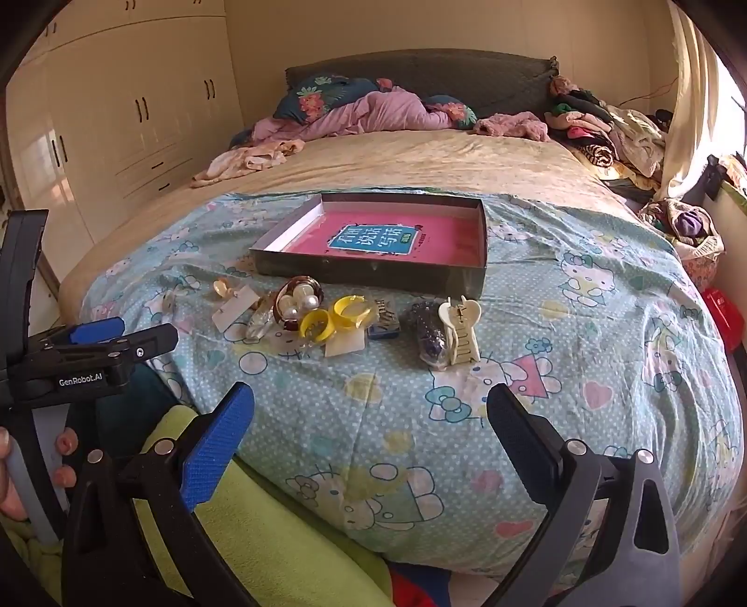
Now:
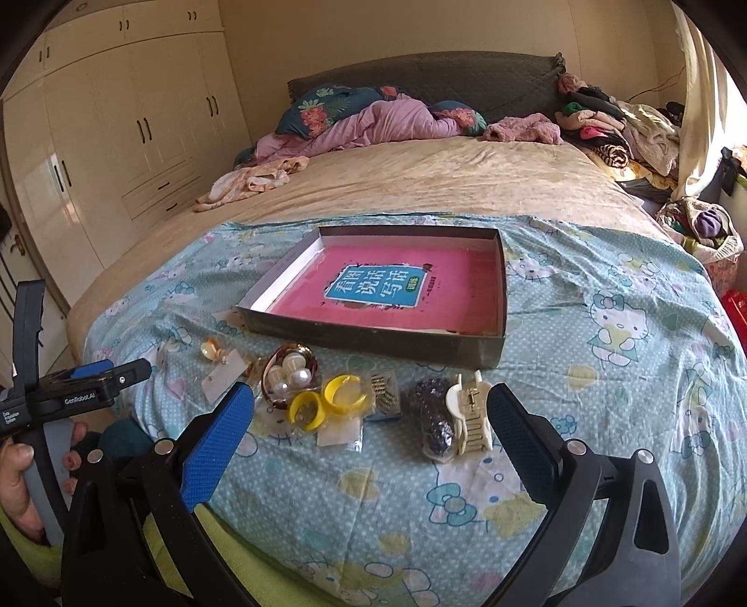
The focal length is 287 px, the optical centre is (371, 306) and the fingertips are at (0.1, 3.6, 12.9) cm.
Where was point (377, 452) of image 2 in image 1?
[379, 361]
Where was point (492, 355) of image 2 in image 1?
[475, 286]
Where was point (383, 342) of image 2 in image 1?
[381, 277]
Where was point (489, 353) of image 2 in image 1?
[473, 284]
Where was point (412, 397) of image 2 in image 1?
[409, 315]
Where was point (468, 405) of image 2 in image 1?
[457, 317]
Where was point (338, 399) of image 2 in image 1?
[346, 313]
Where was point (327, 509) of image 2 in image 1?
[334, 413]
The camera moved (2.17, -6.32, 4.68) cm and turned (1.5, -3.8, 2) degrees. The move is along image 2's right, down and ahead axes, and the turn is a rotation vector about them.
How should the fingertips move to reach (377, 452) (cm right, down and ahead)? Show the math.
Same point in image 1: (379, 361)
Lens distortion: too large to triangulate
Estimated depth ≈ 21.5 cm
Right of the camera ≈ 0.6 cm
Down from the camera ≈ 12.1 cm
Offset = (right, down, depth) - fingertips = (0.6, 12.1, 21.5) - (0.1, 3.6, 12.9) = (0.5, 8.5, 8.6) cm
If I closed now, would that point be between the fingertips? no
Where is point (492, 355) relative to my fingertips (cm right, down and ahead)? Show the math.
Same point in image 1: (475, 286)
Lens distortion: too large to triangulate
Estimated depth ≈ 23.8 cm
Right of the camera ≈ 10.9 cm
Down from the camera ≈ 4.3 cm
Offset = (right, down, depth) - fingertips = (10.9, 4.3, 23.8) - (0.1, 3.6, 12.9) = (10.8, 0.7, 10.9) cm
If I closed now, would that point be between the fingertips? no
